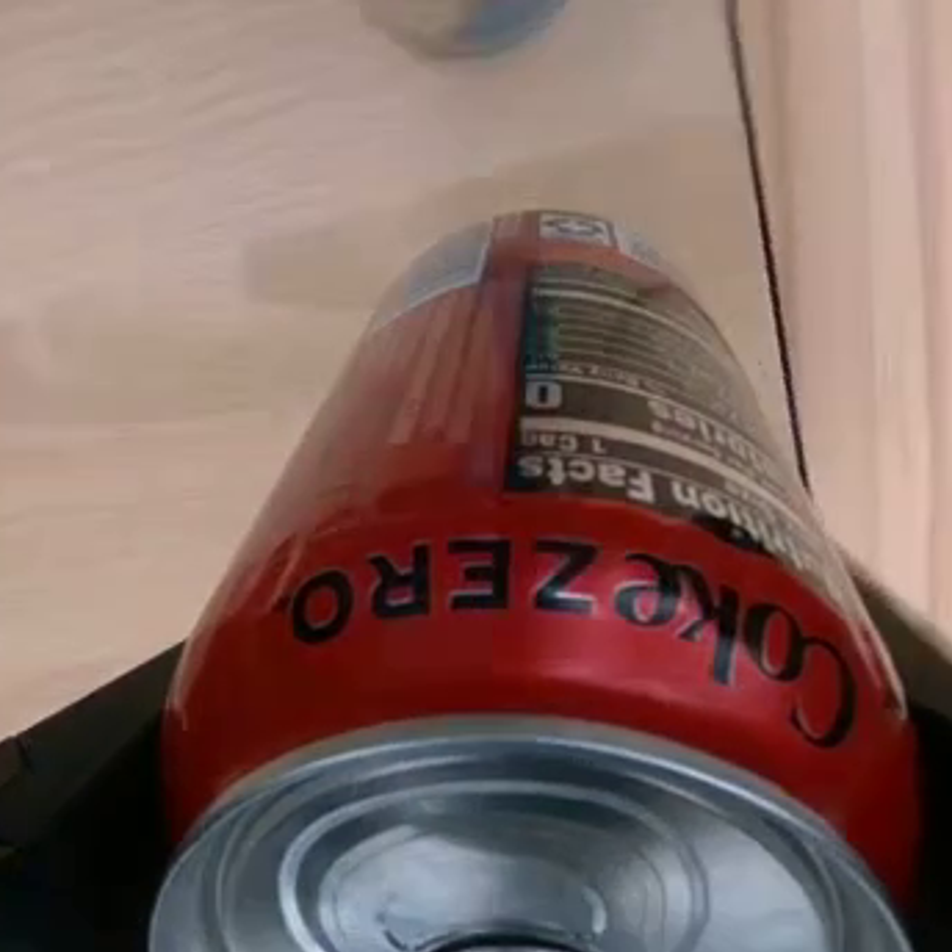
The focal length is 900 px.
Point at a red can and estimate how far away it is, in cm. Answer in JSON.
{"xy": [538, 665], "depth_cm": 6.4}
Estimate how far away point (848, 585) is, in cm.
8.2
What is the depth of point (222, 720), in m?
0.070
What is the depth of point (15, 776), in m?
0.068
